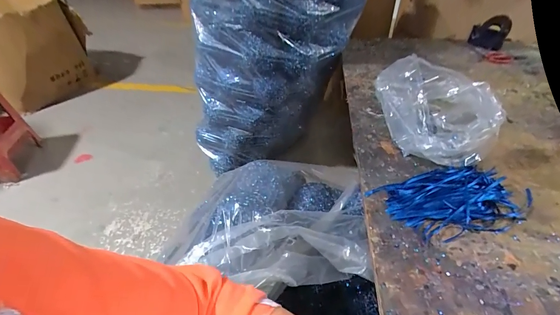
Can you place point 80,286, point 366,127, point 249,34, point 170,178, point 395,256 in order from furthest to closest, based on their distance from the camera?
point 170,178, point 249,34, point 366,127, point 395,256, point 80,286

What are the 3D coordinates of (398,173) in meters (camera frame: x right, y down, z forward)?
(0.260, 0.034, 0.654)

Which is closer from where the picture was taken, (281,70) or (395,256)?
(395,256)

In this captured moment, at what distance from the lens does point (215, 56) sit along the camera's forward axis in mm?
1194

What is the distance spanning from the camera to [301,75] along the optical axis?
108.6 cm

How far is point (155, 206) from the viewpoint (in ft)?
4.41

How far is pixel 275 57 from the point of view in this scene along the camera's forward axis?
39.40 inches

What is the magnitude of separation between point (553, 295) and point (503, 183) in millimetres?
215

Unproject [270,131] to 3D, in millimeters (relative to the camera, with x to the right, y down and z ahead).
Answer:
(-42, -113, 1298)

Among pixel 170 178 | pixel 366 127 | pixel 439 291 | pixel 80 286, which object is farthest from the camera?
pixel 170 178

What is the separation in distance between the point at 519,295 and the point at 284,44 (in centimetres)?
86.0

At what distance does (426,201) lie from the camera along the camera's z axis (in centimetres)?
56.3

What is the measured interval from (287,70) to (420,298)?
812mm

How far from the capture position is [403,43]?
102.5 cm

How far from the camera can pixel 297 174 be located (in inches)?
31.58

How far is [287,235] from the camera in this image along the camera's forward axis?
0.62m

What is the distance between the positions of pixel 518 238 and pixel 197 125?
4.093 ft

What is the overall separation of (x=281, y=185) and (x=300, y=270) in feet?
0.82

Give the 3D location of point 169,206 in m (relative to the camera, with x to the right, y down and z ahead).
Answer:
(-0.495, 0.221, 1.336)

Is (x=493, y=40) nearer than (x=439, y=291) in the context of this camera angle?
No

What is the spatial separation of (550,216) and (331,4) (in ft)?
2.43

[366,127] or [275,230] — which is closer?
[275,230]

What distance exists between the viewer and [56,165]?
1.62m
